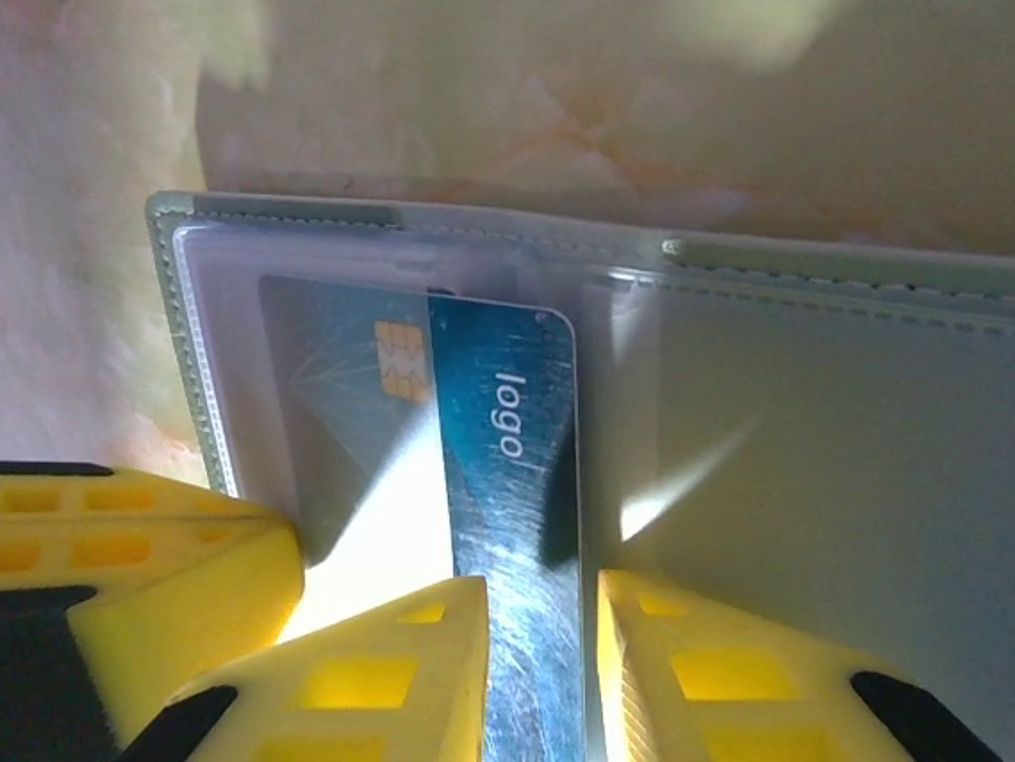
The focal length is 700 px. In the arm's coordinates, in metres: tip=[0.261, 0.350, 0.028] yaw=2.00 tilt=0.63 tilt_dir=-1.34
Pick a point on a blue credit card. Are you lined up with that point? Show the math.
Blue credit card: pixel (496, 423)
Where the gripper would land if lowered straight down: (548, 601)
Gap right in the image: about -0.006 m
Gap up in the image: about 0.026 m
Image right, in the arm's axes = (cos(yaw), sin(yaw)) = (cos(2.00), sin(2.00)) = (-0.416, 0.909)
Image up, in the arm's axes = (-sin(yaw), cos(yaw)) = (-0.909, -0.416)
Move = gap right * image right + gap up * image up = -0.006 * (-0.416, 0.909) + 0.026 * (-0.909, -0.416) = (-0.021, -0.016) m
Goal = tip + move = (0.261, 0.350) + (-0.021, -0.016) = (0.240, 0.334) m
Length of the move = sqrt((-0.021)^2 + (-0.016)^2) = 0.026 m
Lined up (within 0.02 m)? 0.026 >= 0.02, so no
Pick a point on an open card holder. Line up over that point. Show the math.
Open card holder: pixel (846, 441)
Where the gripper would land if lowered straight down: (548, 601)
Gap right in the image: about 0.034 m
Gap up in the image: about 0.031 m
Image right, in the arm's axes = (cos(yaw), sin(yaw)) = (cos(2.00), sin(2.00)) = (-0.416, 0.909)
Image up, in the arm's axes = (-sin(yaw), cos(yaw)) = (-0.909, -0.416)
Move = gap right * image right + gap up * image up = 0.034 * (-0.416, 0.909) + 0.031 * (-0.909, -0.416) = (-0.042, 0.018) m
Goal = tip + move = (0.261, 0.350) + (-0.042, 0.018) = (0.219, 0.368) m
Length of the move = sqrt((-0.042)^2 + 0.018^2) = 0.046 m
Lined up already (within 0.02 m)? 0.046 >= 0.02, so no
